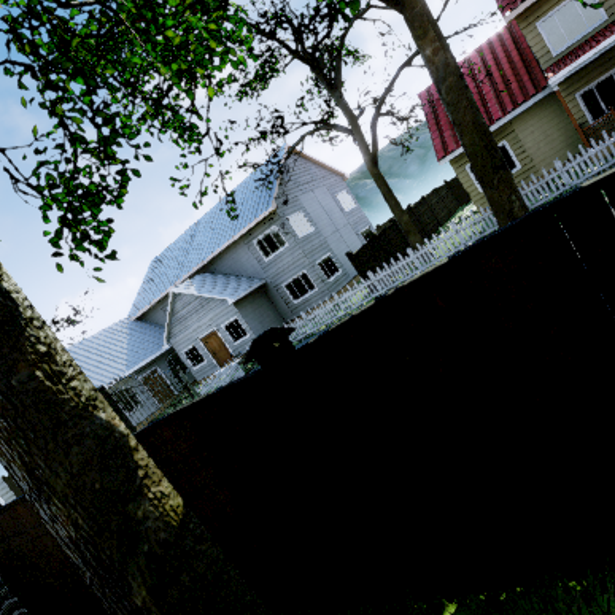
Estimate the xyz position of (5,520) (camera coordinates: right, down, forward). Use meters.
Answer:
(-4.03, 2.88, 6.98)

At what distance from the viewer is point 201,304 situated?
29.7 m

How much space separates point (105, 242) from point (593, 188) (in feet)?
24.2

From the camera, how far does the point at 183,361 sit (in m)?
34.9

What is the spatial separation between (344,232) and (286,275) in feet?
19.2

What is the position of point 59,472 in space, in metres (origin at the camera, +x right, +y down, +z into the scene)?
(-1.07, 0.73, 2.26)

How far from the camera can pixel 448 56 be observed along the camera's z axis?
560 inches

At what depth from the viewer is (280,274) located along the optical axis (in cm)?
3005

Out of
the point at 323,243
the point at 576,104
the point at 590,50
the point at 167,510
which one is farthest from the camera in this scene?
the point at 323,243

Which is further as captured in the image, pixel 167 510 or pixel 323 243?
pixel 323 243

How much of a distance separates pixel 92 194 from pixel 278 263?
934 inches

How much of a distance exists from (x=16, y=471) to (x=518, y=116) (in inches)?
910

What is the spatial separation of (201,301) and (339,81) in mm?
14051

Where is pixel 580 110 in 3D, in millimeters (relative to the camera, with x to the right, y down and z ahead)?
(10595, -7562, 19327)

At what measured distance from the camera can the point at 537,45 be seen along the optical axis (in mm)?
19236

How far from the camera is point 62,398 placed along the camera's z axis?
236 centimetres

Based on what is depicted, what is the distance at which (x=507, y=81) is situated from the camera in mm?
21538

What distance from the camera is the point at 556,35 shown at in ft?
62.0

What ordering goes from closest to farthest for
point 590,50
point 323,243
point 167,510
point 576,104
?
point 167,510, point 590,50, point 576,104, point 323,243

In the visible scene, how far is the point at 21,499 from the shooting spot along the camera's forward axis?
6510 millimetres

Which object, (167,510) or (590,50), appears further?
(590,50)

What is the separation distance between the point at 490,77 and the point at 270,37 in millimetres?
9686
